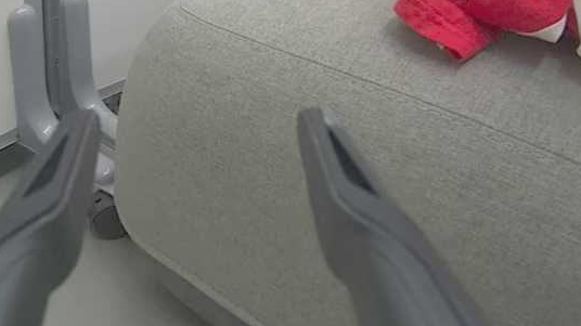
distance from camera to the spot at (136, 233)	47 cm
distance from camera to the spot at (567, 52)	33 cm
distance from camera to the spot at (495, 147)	30 cm
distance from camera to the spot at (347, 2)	37 cm
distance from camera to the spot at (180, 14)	39 cm
